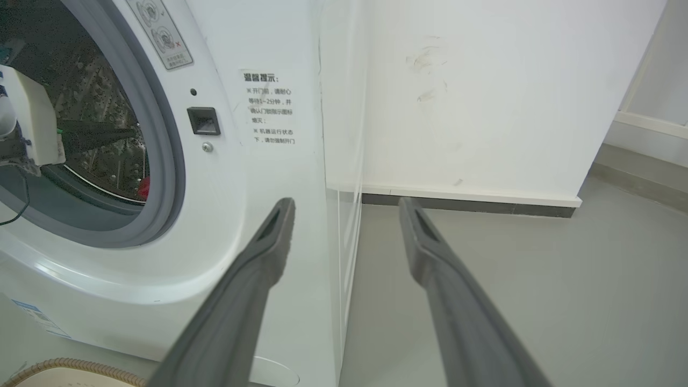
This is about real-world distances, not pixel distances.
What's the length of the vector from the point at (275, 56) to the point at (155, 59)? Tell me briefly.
About 10.2 centimetres.
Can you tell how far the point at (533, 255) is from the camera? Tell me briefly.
Roughly 71.5 centimetres.
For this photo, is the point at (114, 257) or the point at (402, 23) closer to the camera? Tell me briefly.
I'd say the point at (114, 257).
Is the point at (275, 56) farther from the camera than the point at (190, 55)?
no
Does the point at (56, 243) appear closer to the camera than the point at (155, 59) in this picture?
no
